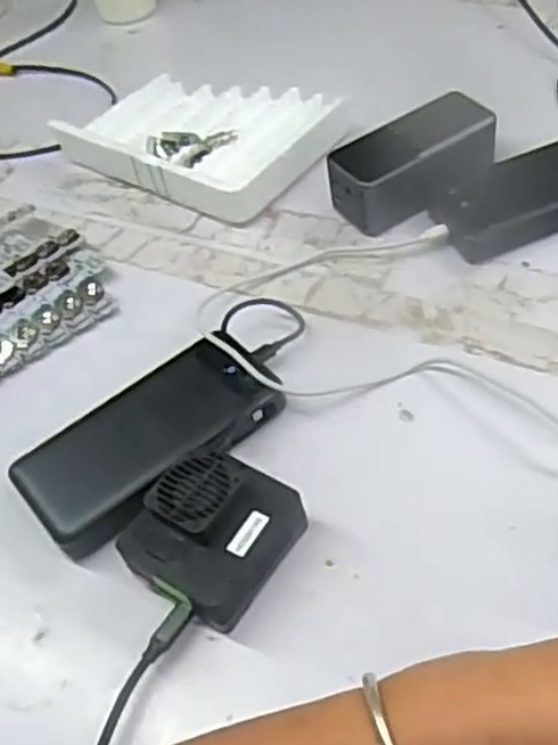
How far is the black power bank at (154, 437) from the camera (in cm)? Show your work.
Edge pixels: (36, 517), (243, 368)
Real size ≈ 15.5 cm
Size in the image = √((243 - 36)² + (517 - 368)²) = 255 px
Focal length ≈ 790 px
Distance from the camera = focal length × real size / size in the image = 790 × 15.5 / 255 = 48.0 cm
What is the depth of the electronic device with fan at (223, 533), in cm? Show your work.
Edge pixels: (257, 470), (166, 596)
Real size ≈ 8.3 cm
Size in the image = √((257 - 166)² + (596 - 470)²) = 155 px
Distance from the camera = focal length × real size / size in the image = 790 × 8.3 / 155 = 42.3 cm
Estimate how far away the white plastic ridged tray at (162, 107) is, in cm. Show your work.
Edge pixels: (48, 124), (326, 157)
Real size ≈ 23.9 cm
Size in the image = √((326 - 48)² + (157 - 124)²) = 280 px
Distance from the camera = focal length × real size / size in the image = 790 × 23.9 / 280 = 67.4 cm
